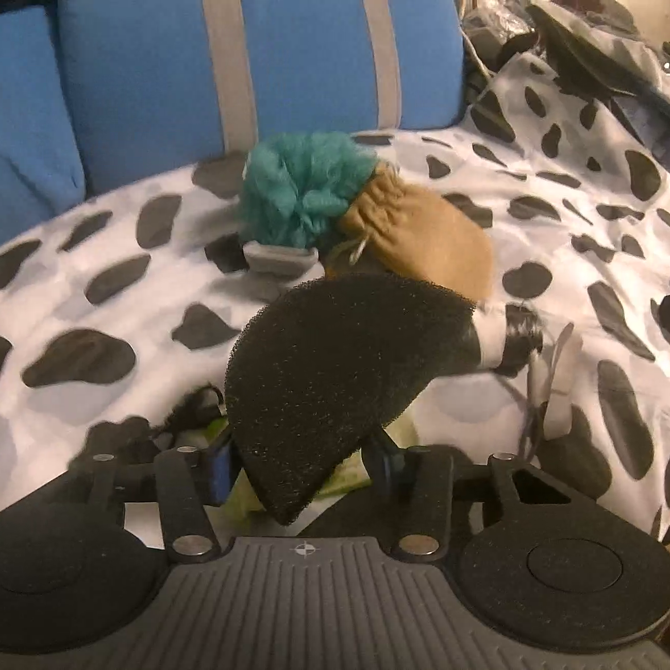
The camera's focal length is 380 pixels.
### open gripper how much for the black sponge located at (326, 366)?
[A] 8.0 cm
[B] 4.0 cm
[C] 11.2 cm
[D] 5.7 cm
[D] 5.7 cm

### Is it the black sponge located at (326, 366) or the cow-print bedcover that's closer to the camera?
[A] the cow-print bedcover
[B] the black sponge
[B] the black sponge

